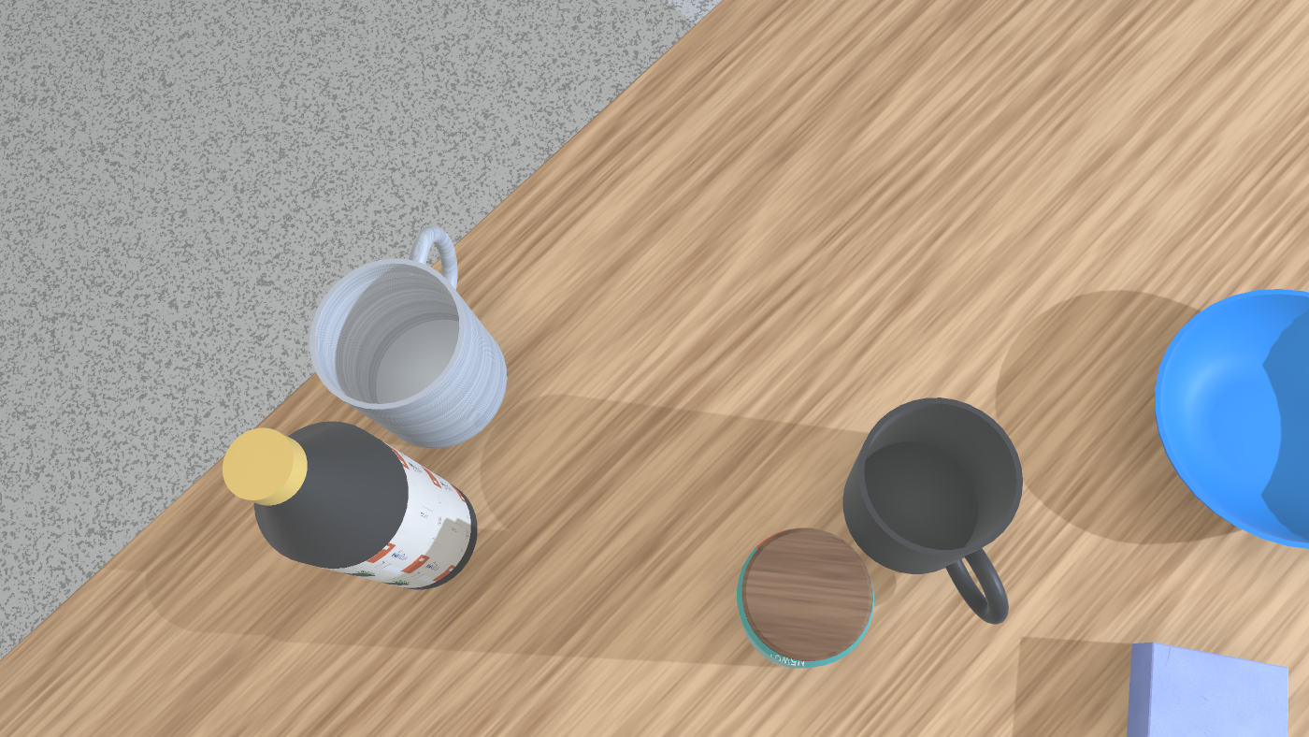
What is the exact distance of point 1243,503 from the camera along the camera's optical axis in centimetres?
55.1

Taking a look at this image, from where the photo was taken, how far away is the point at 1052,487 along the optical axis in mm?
573

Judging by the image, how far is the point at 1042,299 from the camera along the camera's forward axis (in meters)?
0.607

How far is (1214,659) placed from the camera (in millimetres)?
509

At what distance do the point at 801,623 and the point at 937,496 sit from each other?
0.580 feet

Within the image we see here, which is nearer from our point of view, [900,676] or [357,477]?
[357,477]

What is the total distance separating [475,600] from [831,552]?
242mm

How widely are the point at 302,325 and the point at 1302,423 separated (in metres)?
1.235

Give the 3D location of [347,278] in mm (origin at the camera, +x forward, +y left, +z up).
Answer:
(550, 171, 50)

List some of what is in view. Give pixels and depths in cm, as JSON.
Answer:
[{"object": "bottle", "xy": [352, 504], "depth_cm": 44.0}]

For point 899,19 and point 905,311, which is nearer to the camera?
point 905,311

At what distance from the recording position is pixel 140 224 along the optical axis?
1502mm

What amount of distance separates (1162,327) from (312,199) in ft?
4.048

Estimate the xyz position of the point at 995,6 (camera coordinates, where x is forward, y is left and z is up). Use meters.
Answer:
(0.671, -0.232, 0.246)

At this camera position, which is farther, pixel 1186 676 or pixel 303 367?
pixel 303 367

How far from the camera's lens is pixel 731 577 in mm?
576

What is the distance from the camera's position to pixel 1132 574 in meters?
0.555

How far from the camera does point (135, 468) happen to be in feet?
4.548
